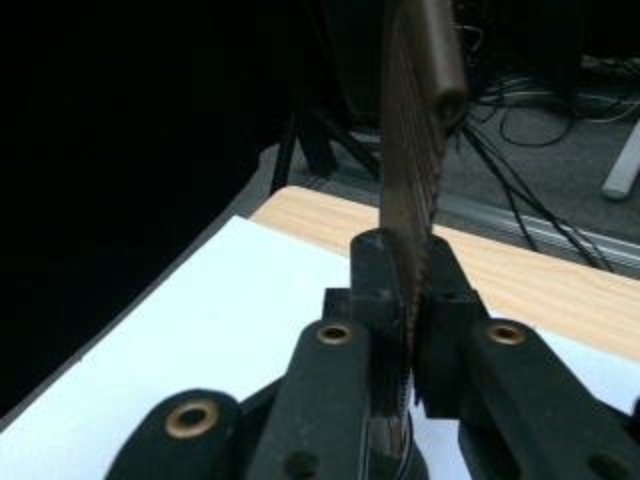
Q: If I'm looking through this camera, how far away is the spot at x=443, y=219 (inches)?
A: 54.4 inches
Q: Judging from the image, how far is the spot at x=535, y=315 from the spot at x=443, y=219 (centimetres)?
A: 102.5 centimetres
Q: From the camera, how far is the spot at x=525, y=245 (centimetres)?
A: 120.9 centimetres
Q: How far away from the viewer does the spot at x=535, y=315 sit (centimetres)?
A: 38.6 centimetres
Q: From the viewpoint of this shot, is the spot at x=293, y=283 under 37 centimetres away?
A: no
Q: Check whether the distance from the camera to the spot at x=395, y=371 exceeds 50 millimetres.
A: yes
